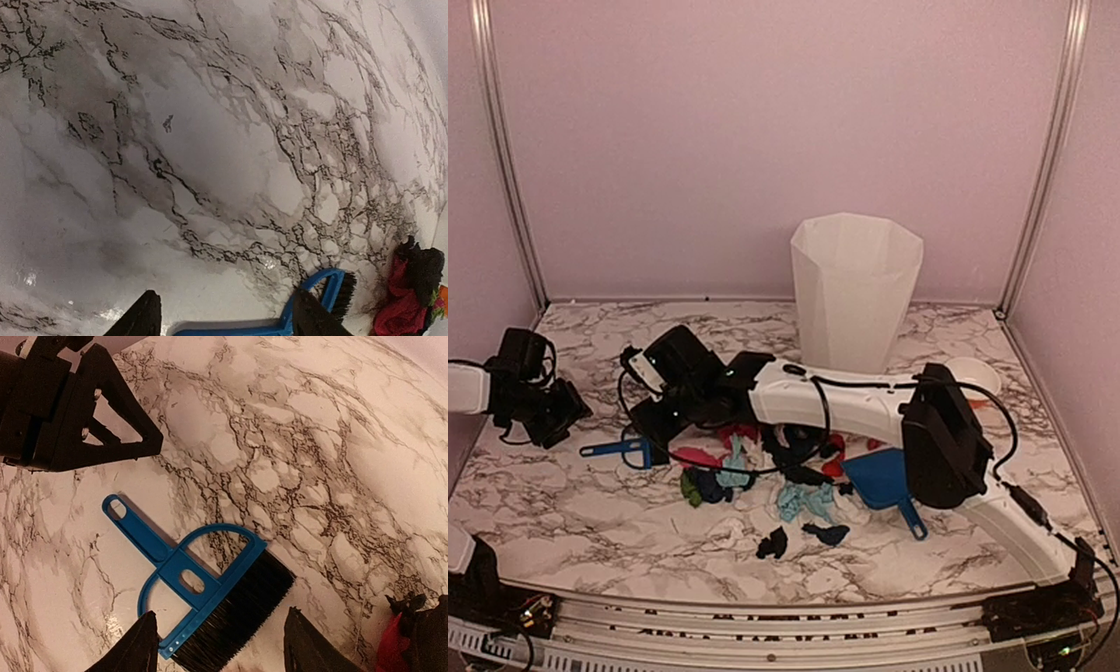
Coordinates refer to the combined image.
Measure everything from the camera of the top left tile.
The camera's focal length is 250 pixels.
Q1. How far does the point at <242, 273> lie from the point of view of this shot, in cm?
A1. 13.2 centimetres

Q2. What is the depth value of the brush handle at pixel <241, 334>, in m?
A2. 0.130 metres

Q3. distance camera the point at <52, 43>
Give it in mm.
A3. 83 millimetres

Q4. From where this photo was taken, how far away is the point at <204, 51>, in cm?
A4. 11.6 centimetres

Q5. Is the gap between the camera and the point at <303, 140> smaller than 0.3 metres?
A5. yes

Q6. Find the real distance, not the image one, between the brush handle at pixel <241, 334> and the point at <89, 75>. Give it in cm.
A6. 16.3 centimetres

